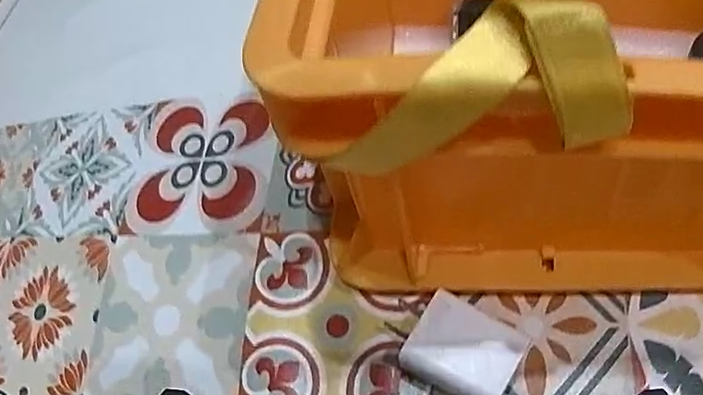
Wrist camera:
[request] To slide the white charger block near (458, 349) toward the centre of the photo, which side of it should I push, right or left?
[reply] Right
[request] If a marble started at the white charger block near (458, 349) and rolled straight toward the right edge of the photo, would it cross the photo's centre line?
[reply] No
